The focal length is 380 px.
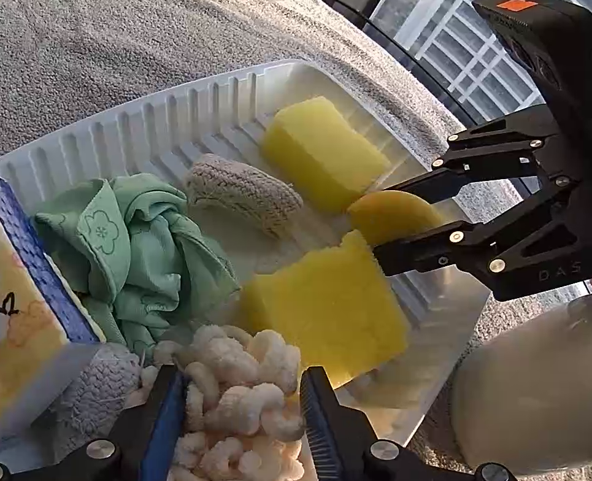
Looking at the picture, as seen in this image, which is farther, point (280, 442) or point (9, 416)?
point (280, 442)

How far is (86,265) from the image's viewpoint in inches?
4.12

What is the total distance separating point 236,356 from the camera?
0.11 metres

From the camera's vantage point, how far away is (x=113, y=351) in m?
0.10

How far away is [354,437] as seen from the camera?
0.08 m

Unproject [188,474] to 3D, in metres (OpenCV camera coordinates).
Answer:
(-0.029, 0.067, 0.090)

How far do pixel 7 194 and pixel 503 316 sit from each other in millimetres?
305

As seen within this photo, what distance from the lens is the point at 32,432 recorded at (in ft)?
0.28

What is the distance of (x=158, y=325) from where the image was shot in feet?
0.40

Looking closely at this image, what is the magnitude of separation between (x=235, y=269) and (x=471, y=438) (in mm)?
156

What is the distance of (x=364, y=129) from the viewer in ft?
0.81

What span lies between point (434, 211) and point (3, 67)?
282 millimetres

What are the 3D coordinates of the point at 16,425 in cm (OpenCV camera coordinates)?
(-7.7, 5.1, 7.5)

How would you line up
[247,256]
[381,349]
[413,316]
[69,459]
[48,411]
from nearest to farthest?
[69,459] → [48,411] → [381,349] → [247,256] → [413,316]

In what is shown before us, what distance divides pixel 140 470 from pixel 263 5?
0.42 metres

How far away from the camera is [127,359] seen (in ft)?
0.34

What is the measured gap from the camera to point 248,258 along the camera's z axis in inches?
7.06

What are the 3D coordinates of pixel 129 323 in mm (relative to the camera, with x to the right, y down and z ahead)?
(-54, 26, 112)

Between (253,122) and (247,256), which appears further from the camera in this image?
(253,122)

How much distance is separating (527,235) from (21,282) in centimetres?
18.8

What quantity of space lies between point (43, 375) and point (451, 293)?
0.731ft

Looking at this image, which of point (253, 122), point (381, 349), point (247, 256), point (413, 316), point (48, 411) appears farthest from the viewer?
point (253, 122)

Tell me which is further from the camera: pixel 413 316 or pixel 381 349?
pixel 413 316
